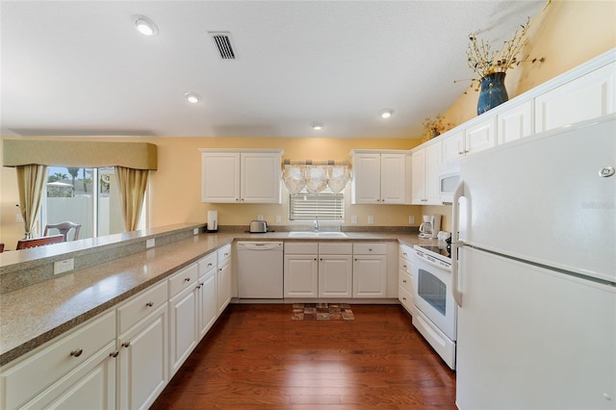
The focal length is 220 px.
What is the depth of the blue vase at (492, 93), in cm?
197.4
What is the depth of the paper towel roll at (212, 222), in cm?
343.8
